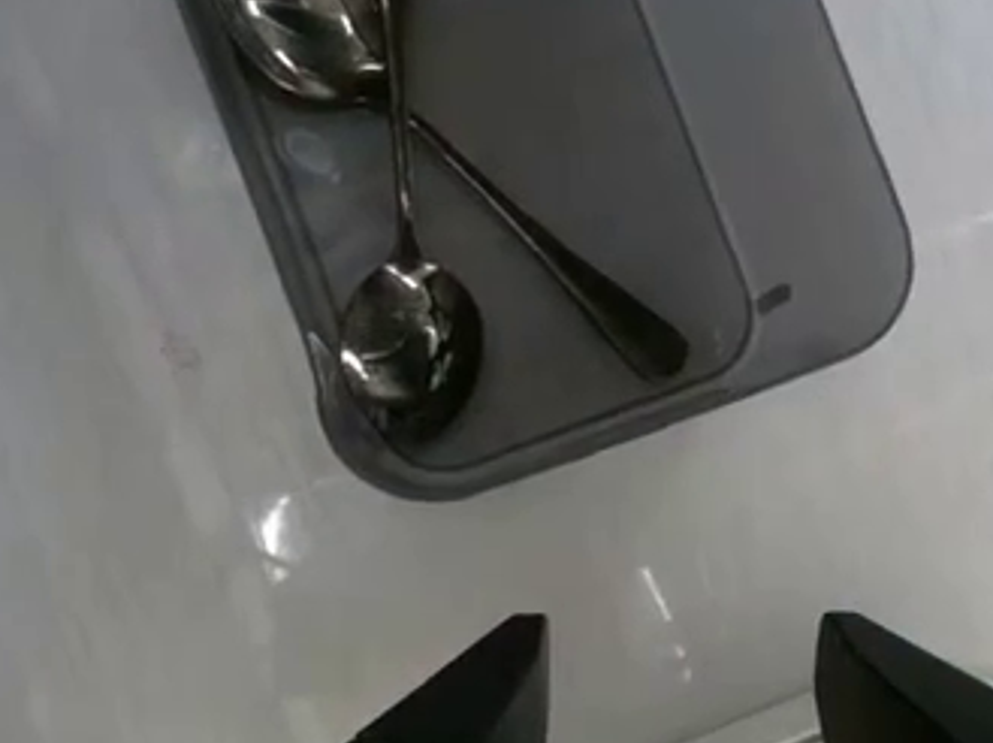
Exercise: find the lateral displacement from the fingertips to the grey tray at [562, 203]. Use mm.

27 left

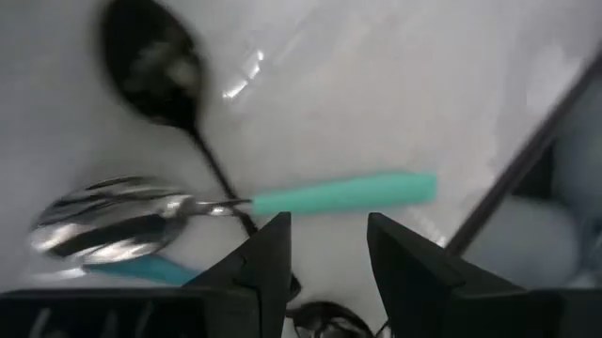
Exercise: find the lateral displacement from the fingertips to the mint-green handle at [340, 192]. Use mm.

11 right

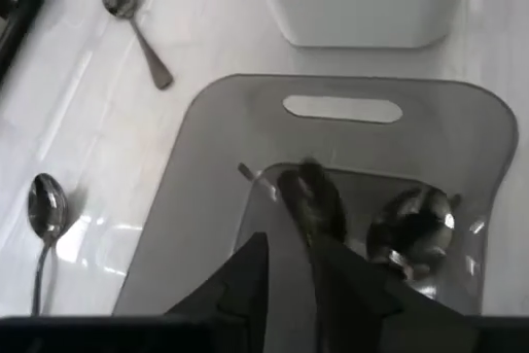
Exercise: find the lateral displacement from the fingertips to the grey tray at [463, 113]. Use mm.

74 right

